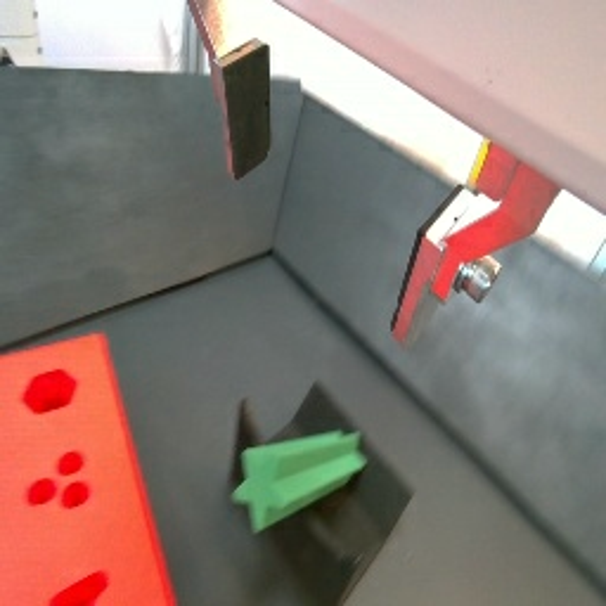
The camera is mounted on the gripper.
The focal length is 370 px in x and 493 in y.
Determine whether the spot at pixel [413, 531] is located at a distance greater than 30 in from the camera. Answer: no
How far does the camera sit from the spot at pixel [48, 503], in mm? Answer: About 234 mm.
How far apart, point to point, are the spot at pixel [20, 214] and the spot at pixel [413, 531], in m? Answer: Somewhere around 0.446 m.
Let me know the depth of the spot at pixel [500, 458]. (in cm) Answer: Roughly 39.3 cm.
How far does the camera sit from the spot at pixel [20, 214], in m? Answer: 0.370 m.
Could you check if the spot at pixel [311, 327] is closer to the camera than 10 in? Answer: no
